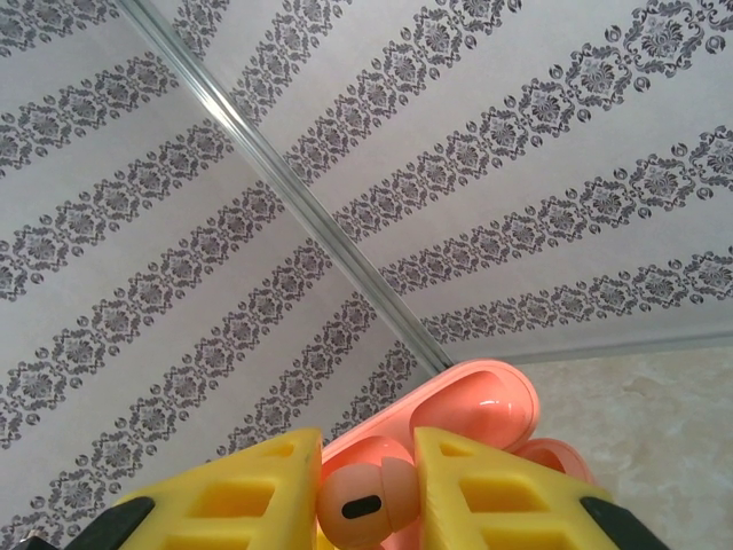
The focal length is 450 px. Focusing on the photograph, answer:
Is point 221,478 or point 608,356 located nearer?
point 221,478

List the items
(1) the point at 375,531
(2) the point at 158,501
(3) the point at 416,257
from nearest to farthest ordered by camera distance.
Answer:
(2) the point at 158,501 → (1) the point at 375,531 → (3) the point at 416,257

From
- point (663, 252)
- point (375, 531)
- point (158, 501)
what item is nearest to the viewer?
point (158, 501)

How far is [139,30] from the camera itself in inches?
29.02

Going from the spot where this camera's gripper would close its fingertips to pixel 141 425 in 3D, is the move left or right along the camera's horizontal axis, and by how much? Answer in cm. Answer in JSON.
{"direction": "left", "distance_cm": 31.3}

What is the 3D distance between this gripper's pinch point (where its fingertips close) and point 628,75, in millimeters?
486

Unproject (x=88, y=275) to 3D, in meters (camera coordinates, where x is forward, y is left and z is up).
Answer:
(0.623, 0.388, 0.006)

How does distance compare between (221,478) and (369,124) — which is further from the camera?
(369,124)

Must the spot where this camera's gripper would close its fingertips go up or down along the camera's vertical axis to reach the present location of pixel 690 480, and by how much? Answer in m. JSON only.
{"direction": "down", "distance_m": 0.158}

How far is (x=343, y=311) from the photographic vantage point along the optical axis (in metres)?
0.85

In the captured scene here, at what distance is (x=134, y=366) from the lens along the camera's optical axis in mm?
632

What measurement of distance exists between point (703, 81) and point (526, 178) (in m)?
0.20

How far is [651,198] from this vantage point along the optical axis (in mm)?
497

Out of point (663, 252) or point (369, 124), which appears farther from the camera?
point (369, 124)

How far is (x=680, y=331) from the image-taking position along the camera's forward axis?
57.7 cm

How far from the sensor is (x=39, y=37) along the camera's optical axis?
0.65 metres

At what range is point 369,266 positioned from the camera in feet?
2.84

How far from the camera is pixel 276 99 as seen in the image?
0.72 m

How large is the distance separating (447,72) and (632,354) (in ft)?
1.44

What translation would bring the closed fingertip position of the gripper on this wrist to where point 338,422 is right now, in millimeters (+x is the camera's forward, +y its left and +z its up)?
(699, 50, -215)

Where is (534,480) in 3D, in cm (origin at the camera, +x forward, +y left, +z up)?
(6.8, -2.6, -3.1)

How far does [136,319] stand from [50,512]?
256 millimetres

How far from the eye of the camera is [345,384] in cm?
81.6

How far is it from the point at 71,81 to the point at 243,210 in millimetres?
308

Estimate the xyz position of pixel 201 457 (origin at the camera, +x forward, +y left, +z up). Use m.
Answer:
(0.654, 0.242, -0.260)

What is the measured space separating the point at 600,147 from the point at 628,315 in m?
0.25

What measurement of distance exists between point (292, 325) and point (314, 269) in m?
0.11
